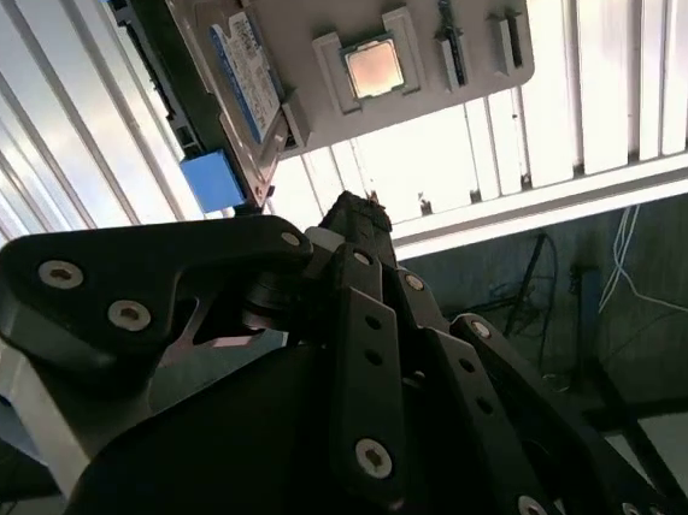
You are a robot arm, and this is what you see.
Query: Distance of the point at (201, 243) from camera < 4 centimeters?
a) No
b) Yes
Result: a)
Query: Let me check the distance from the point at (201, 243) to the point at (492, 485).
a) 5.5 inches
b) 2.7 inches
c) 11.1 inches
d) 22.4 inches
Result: b)
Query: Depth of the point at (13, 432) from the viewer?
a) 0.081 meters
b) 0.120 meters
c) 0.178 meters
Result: a)
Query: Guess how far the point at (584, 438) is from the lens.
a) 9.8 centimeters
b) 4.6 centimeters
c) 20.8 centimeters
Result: a)
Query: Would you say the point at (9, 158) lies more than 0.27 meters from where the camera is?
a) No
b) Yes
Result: b)
